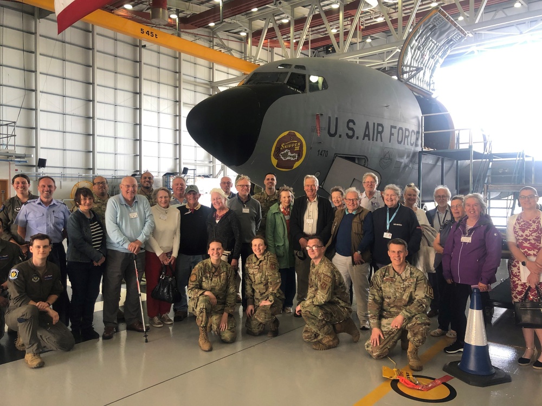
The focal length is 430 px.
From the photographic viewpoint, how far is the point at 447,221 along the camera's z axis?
18.5 feet

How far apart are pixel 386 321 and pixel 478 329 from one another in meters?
0.86

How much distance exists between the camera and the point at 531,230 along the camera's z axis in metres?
4.43

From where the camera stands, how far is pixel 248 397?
359 cm

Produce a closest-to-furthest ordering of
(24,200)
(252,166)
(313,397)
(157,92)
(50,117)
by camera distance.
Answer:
(313,397) < (24,200) < (252,166) < (50,117) < (157,92)

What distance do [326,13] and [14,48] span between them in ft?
51.7

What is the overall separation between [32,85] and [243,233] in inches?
793

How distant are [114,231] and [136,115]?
2221cm

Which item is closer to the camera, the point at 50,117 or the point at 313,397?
the point at 313,397

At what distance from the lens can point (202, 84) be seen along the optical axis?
2923 cm

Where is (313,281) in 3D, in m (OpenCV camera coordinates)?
(0.48, 0.91, 4.93)

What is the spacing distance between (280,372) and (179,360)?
3.50 ft

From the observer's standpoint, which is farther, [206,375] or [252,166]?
[252,166]

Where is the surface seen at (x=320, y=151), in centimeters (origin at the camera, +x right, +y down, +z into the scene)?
(80, -84, 701)

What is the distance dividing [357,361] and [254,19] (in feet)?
72.4

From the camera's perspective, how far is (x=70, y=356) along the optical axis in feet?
14.7

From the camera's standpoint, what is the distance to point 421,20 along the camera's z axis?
10148 millimetres

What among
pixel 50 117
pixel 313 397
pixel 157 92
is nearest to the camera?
pixel 313 397

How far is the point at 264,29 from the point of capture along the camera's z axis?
803 inches

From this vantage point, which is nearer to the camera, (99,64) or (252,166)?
(252,166)

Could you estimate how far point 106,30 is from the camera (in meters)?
24.1

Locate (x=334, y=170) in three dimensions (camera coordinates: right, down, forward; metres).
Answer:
(1.08, -0.55, 7.25)

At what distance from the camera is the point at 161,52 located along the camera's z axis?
87.7 feet
